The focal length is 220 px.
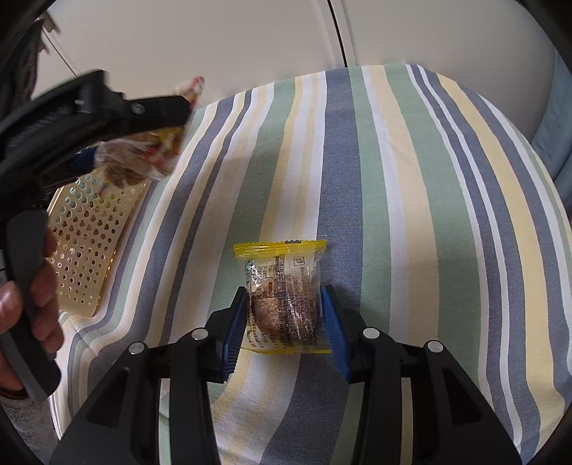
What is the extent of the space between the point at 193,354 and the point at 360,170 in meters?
0.16

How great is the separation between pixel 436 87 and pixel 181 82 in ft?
1.19

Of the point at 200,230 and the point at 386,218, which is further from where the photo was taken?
the point at 200,230

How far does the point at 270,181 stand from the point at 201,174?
8.8 centimetres

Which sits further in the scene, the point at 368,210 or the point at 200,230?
the point at 200,230

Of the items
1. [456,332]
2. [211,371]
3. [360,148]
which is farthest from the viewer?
[360,148]

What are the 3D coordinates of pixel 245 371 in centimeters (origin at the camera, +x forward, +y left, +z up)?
(11.7, 2.4, -8.4)

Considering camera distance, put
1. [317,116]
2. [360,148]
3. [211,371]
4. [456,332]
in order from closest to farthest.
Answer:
[211,371] < [456,332] < [360,148] < [317,116]

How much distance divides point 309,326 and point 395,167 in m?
0.13

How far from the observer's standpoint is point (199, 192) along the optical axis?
204 mm

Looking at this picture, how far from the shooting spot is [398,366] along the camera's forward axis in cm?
5.7

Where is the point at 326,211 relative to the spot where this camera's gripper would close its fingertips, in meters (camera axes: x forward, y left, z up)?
(0.020, -0.027, 0.054)

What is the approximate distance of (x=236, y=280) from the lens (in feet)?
0.49

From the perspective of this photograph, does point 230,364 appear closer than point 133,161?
Yes

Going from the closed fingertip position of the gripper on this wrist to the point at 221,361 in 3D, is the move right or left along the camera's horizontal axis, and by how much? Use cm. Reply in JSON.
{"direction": "left", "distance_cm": 2.4}

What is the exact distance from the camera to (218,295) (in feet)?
0.48

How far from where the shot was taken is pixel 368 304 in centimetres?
11.4

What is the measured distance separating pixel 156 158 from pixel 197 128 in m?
0.21

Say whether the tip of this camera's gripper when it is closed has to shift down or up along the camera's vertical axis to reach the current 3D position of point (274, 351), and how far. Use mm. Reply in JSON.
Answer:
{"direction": "down", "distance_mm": 29}

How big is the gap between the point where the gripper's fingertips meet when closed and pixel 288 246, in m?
0.03

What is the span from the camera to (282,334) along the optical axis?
109mm

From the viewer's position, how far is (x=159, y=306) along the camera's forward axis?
0.16m

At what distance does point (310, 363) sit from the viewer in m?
0.11

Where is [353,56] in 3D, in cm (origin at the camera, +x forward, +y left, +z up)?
(20.8, -9.0, 23.7)

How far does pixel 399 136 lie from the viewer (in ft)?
0.52

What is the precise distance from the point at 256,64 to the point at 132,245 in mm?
285

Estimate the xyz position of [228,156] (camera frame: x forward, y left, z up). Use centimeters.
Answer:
(21.5, 5.9, 8.4)
